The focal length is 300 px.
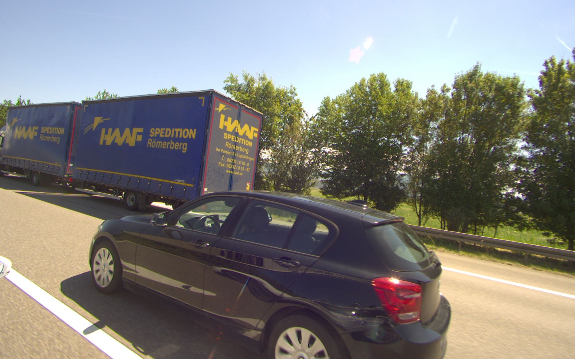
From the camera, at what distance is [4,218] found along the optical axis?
6.74 meters

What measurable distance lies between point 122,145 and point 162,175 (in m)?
2.69

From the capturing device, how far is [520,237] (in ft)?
83.2

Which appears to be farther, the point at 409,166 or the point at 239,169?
the point at 409,166

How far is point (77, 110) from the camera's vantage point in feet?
41.7

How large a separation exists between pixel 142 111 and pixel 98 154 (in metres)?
2.95

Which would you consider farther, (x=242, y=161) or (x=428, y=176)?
(x=428, y=176)

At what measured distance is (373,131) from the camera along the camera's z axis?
699 inches

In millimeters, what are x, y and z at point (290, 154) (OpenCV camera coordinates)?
(152, -2248, 20916)

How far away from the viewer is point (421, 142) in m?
15.2

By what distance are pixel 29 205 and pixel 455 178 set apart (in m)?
17.0

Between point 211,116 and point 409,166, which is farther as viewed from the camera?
point 409,166

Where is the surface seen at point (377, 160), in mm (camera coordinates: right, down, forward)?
(5319, -1549, 17676)

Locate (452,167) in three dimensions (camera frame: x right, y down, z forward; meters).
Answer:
(7.99, -0.97, 14.43)

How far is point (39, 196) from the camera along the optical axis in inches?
442

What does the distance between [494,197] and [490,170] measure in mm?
1254

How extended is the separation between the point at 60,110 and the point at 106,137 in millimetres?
4265

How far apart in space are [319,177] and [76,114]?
13.5 metres

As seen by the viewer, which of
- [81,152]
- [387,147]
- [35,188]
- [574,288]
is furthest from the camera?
[387,147]

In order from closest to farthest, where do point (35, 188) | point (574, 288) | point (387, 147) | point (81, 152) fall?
point (574, 288) < point (81, 152) < point (35, 188) < point (387, 147)

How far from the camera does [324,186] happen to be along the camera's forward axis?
19080 millimetres

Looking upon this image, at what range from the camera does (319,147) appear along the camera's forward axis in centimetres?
1960

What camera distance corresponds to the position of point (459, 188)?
14033 millimetres
